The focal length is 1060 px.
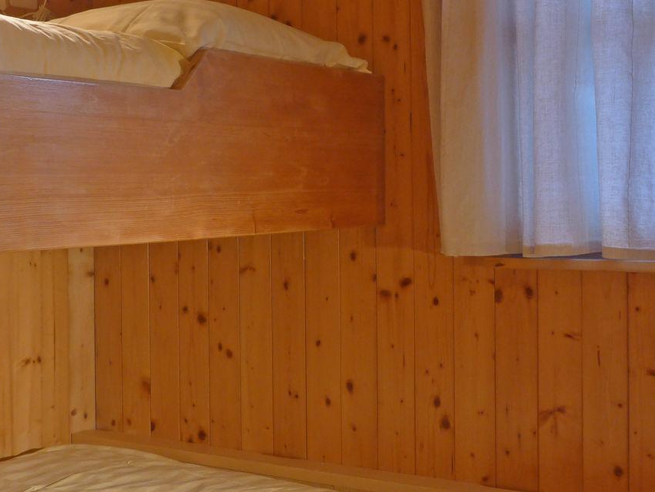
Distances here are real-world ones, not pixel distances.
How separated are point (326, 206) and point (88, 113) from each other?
76 centimetres

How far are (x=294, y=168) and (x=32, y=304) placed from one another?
1.12 meters

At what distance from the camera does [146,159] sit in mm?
1943

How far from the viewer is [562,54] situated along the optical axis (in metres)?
2.26

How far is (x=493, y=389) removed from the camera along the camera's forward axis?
99.8 inches

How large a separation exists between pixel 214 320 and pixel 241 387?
20 centimetres

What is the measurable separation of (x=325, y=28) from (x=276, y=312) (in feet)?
2.53

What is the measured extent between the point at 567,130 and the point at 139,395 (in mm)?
1555

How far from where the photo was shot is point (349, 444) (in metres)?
2.76

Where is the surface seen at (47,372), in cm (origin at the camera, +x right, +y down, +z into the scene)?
(-81, 37, 311)

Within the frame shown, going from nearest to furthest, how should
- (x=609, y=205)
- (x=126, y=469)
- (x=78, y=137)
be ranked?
(x=78, y=137) → (x=609, y=205) → (x=126, y=469)

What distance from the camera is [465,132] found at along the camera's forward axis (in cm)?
238

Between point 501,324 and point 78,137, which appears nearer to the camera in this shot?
point 78,137

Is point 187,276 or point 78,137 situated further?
point 187,276

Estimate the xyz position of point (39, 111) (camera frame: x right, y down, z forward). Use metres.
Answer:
(-0.48, -0.22, 1.74)

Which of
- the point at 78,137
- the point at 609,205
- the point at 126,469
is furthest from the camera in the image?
the point at 126,469

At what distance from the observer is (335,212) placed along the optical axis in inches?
97.6

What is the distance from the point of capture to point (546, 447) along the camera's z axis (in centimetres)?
246

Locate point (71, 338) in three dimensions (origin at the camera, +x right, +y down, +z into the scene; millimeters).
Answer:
(-764, 274, 3184)

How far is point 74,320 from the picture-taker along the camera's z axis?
3.19 metres

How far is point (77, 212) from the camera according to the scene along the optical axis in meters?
1.80

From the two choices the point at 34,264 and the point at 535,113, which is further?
the point at 34,264

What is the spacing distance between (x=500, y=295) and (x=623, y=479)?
0.49 m
